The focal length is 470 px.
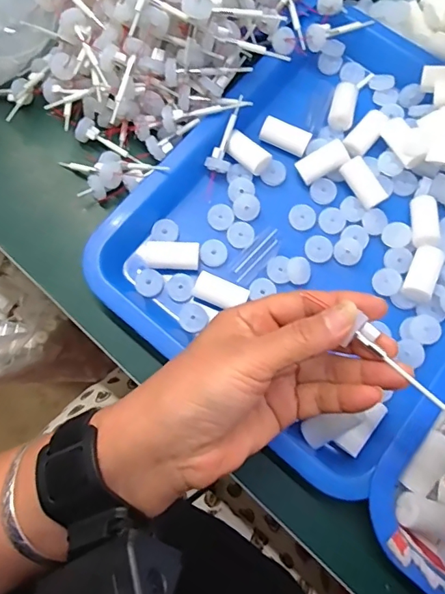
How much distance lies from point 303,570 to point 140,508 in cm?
31.1

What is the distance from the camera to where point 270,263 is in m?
0.365

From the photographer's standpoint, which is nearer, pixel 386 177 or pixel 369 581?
pixel 369 581

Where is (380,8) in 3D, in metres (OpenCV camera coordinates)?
(0.143, -0.261, 0.404)

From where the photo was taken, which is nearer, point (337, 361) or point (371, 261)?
point (337, 361)

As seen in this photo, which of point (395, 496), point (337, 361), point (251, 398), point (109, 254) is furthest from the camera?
point (109, 254)

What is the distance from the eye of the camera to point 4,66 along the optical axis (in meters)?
0.394

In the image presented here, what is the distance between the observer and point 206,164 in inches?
14.64

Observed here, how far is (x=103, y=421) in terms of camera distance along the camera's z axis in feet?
0.796

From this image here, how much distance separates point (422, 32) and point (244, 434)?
1.220ft

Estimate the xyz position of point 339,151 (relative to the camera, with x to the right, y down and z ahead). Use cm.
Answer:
(9.3, -11.5, 36.3)

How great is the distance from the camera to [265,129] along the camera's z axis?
37.8 cm

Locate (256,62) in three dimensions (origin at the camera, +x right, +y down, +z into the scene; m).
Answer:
(0.029, -0.198, 0.379)

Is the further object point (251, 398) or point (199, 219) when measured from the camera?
point (199, 219)

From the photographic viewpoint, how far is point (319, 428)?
329 millimetres

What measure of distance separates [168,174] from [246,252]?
0.282ft

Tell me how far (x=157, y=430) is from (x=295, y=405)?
8.2 cm

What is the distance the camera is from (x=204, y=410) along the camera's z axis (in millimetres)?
224

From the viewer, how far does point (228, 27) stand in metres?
0.330

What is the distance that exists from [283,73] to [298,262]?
0.179 metres

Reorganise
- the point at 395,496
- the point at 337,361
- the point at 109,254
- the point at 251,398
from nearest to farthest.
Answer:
the point at 251,398, the point at 337,361, the point at 395,496, the point at 109,254

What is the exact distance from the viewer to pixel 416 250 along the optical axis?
0.362 m

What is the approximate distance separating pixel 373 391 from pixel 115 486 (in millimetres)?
135
